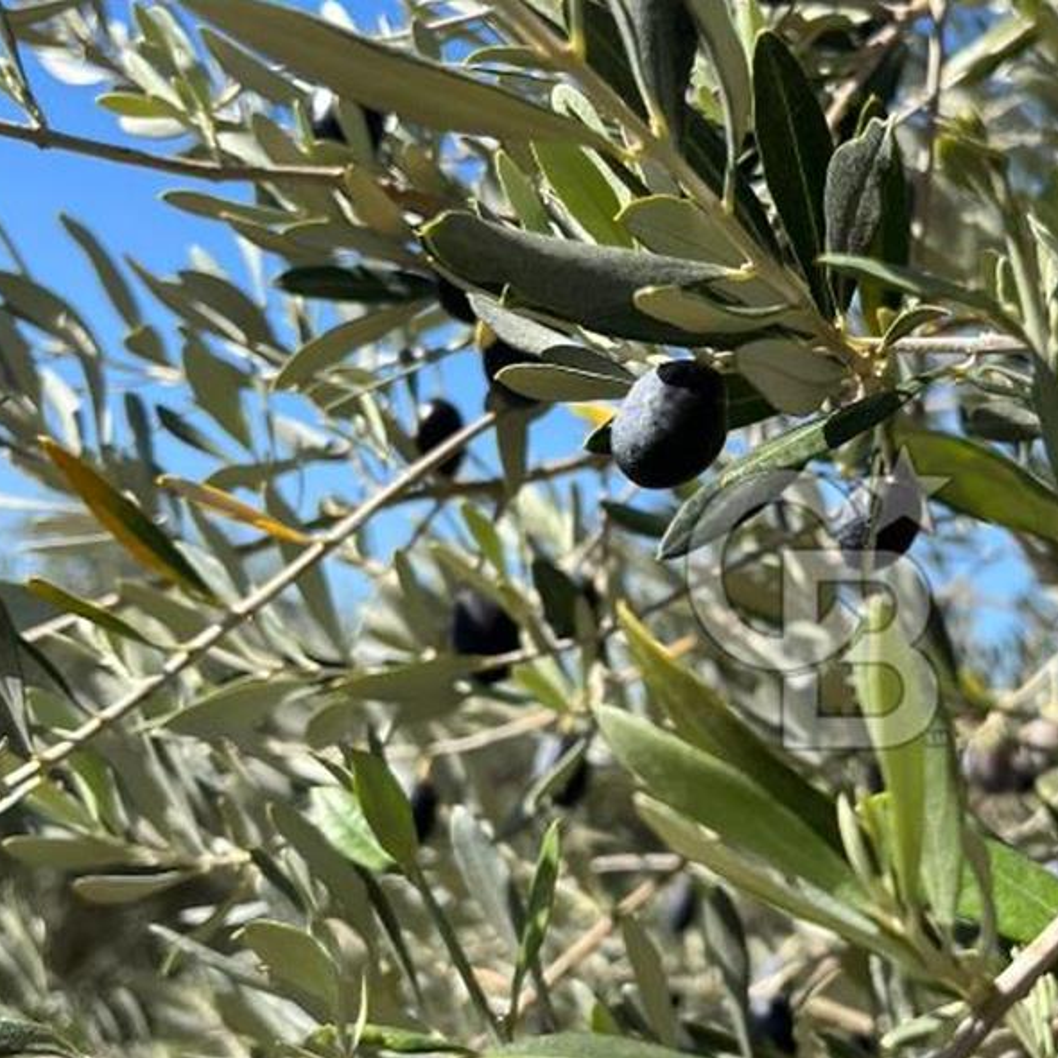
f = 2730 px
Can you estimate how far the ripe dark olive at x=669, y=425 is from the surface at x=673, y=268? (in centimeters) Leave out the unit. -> 3.7
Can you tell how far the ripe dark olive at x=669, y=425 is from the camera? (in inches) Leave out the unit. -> 16.7
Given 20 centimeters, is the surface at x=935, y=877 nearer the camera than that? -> Nope.
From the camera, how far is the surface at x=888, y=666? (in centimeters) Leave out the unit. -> 34.3
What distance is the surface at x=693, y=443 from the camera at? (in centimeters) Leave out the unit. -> 42.6
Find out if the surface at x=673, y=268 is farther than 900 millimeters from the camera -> Nope.
